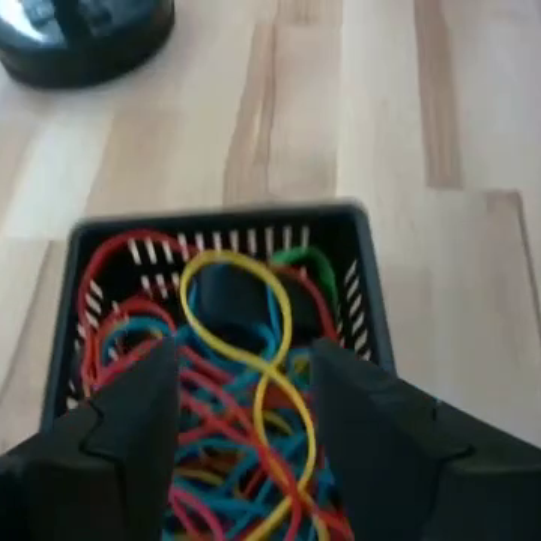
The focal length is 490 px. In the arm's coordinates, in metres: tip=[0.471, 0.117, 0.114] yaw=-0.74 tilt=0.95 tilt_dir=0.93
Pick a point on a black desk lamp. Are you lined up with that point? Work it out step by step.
Black desk lamp: at (69, 42)
Going straight down, the gripper lands at: (257, 422)
Error right in the image ~ -0.099 m
Error up in the image ~ 0.233 m
Image right, in the arm's axes = (cos(yaw), sin(yaw)) = (cos(-0.74), sin(-0.74)) = (0.738, -0.674)
Image up, in the arm's axes = (-sin(yaw), cos(yaw)) = (0.674, 0.738)
Move = error right * image right + error up * image up = -0.099 * (0.738, -0.674) + 0.233 * (0.674, 0.738) = (0.084, 0.239) m
New position = tip + move = (0.471, 0.117) + (0.084, 0.239) = (0.555, 0.356) m
Length of the move = sqrt(0.084**2 + 0.239**2) = 0.253 m
Lined up (within 0.02 m)? 0.253 >= 0.02, so no
